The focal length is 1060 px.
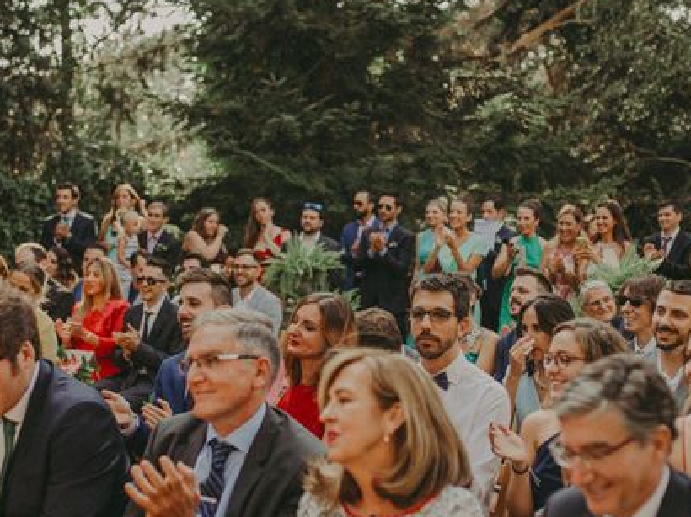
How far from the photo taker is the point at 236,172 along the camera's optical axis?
544 inches

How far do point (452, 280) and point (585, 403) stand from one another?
2483 mm

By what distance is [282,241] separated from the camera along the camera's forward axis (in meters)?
10.9

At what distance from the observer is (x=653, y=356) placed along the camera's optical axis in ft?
17.5

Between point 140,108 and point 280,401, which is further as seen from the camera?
point 140,108

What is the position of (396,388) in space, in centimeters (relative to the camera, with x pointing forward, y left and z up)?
(271, -13, -33)

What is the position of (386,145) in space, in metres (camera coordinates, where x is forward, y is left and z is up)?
(14.63, -0.56, 1.55)

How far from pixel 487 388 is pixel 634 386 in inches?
84.0

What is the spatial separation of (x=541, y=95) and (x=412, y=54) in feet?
8.85

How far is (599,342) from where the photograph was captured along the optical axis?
162 inches

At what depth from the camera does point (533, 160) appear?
50.5 feet

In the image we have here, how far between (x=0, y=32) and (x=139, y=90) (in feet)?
8.23

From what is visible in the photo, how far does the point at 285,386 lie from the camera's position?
5352 millimetres

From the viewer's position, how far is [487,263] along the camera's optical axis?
10134mm

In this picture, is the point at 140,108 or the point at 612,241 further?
the point at 140,108

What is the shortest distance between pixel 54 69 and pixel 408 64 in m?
4.90

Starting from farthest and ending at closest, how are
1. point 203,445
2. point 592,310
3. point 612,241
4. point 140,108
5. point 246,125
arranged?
1. point 140,108
2. point 246,125
3. point 612,241
4. point 592,310
5. point 203,445

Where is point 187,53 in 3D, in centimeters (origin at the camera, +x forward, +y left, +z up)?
(1410, 209, 273)

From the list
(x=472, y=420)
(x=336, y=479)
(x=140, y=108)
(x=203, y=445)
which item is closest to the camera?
(x=336, y=479)

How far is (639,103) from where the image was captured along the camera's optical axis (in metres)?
15.7

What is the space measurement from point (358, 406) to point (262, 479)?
0.54m

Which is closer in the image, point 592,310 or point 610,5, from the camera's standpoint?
point 592,310

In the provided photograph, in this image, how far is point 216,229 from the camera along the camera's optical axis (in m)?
10.6
